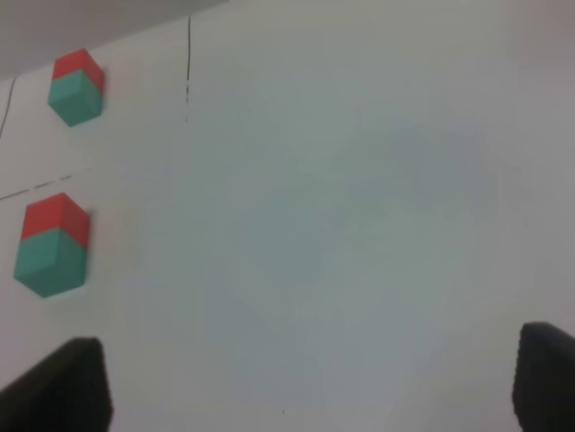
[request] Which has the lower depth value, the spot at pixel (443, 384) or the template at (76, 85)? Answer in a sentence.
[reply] Of the spot at pixel (443, 384) and the template at (76, 85), nearest the camera position is the spot at pixel (443, 384).
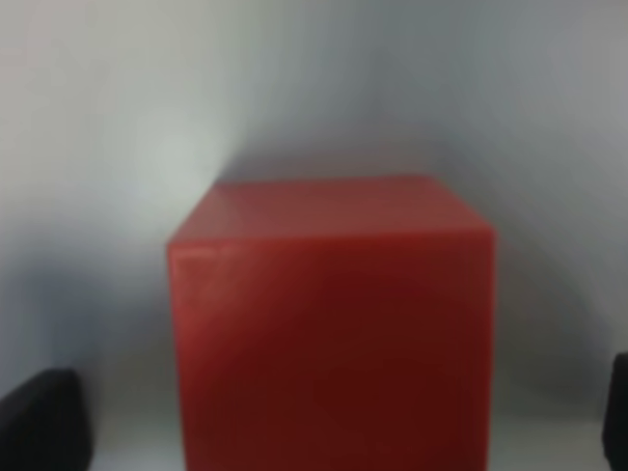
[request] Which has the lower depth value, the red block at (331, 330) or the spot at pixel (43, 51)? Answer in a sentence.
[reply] Of the red block at (331, 330) and the spot at pixel (43, 51), nearest the camera position is the red block at (331, 330).
